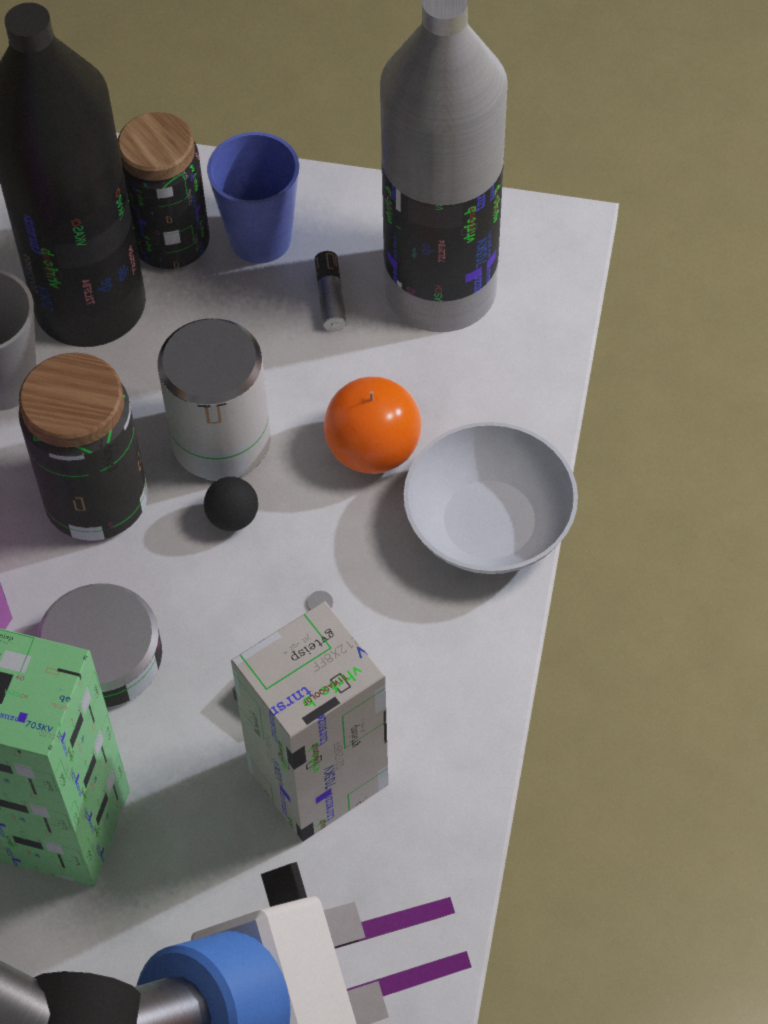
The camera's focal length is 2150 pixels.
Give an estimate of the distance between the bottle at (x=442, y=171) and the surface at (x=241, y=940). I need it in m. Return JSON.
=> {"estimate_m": 0.63}
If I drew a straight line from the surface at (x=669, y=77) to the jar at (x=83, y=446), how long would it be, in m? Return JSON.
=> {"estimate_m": 1.34}
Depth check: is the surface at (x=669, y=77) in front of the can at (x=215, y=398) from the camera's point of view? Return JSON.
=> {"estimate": false}
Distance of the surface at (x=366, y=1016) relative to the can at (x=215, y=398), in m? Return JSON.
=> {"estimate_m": 0.52}
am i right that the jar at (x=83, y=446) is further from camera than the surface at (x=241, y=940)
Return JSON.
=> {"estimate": true}
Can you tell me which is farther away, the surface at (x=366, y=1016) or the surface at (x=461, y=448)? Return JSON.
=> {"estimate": "surface at (x=461, y=448)"}
